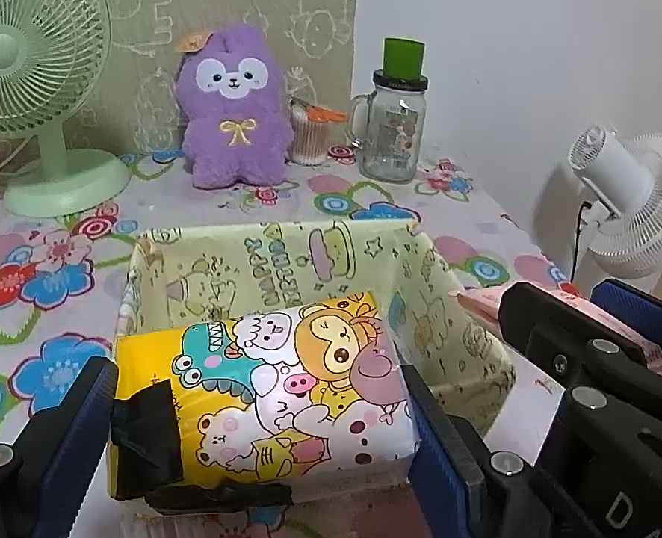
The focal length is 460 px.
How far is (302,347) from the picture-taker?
0.11 metres

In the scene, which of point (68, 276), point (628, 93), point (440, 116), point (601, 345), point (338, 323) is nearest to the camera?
point (601, 345)

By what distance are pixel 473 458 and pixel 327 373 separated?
0.04 meters

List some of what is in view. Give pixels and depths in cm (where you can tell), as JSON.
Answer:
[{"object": "purple plush", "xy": [234, 104], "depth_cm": 51.9}, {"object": "cotton swab cup", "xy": [311, 135], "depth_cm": 60.2}, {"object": "yellow cartoon tissue pack", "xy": [266, 388], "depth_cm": 10.6}, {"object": "green desk fan", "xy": [17, 60], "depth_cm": 31.9}, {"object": "pale green fabric box", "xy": [319, 250], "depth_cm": 31.6}, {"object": "glass jar", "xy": [394, 127]}]

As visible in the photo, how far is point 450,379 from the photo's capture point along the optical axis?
264 mm

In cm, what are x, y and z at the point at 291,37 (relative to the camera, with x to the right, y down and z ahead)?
(-4.6, -32.8, 59.5)

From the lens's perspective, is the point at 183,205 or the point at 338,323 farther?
the point at 183,205

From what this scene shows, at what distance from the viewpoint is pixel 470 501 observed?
7.1cm

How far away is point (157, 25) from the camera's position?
53.2 cm

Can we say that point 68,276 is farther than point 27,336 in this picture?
Yes

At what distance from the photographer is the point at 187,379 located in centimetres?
10.8

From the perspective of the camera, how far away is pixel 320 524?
0.23 m

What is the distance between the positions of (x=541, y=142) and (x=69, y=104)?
2.619 ft

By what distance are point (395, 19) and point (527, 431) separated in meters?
0.58

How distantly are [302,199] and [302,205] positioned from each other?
1.4 cm

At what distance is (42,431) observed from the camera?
7.4 centimetres

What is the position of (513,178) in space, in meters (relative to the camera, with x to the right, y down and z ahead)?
(0.362, -0.169, 0.838)

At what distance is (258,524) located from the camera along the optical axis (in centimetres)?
23.1
